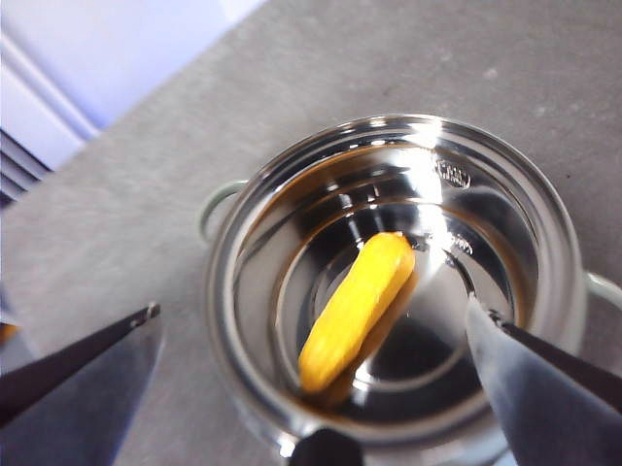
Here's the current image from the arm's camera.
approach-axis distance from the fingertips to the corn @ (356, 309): 15.7 cm
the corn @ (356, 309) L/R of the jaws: right
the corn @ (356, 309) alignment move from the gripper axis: right by 2.7 cm; down by 9.3 cm
